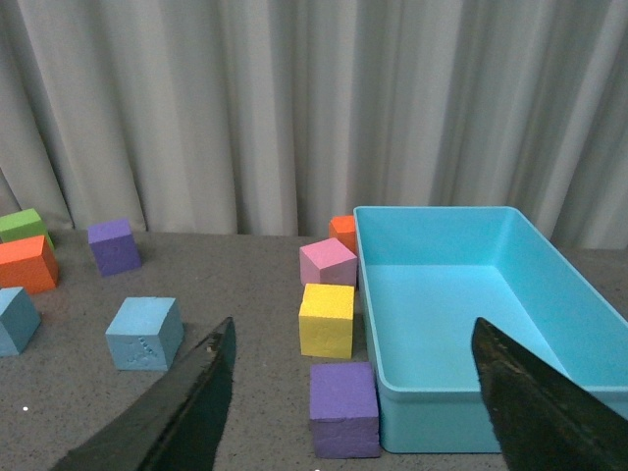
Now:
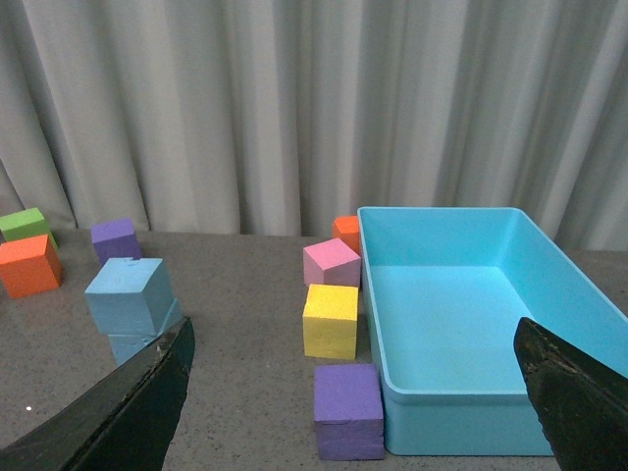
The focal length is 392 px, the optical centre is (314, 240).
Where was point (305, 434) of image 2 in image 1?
[301, 432]
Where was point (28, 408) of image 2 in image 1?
[25, 409]
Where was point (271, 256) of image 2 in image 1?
[268, 256]
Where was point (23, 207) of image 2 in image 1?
[19, 208]
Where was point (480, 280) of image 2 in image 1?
[476, 279]
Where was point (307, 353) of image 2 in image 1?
[303, 352]
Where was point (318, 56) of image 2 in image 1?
[314, 56]
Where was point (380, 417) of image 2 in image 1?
[375, 415]
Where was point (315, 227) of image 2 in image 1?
[312, 226]
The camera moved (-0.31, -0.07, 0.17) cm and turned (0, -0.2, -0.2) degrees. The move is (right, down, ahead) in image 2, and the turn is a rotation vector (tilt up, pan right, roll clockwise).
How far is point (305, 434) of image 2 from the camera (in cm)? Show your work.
In image 1: (301, 432)
Lens distortion: small
With the camera's turn undone = (301, 432) rotated by (0, 0.2, 0.2) degrees = (302, 432)
Shift in x = 302 - 305 = -3 px, too small to triangulate
Depth by eye ~ 37.7 cm
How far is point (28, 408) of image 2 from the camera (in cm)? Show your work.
In image 1: (25, 409)
Lens distortion: small
With the camera's turn undone = (25, 409) rotated by (0, 0.2, 0.2) degrees = (27, 408)
Shift in x = 27 - 28 = -1 px, too small to triangulate
Depth by eye ~ 40.4 cm
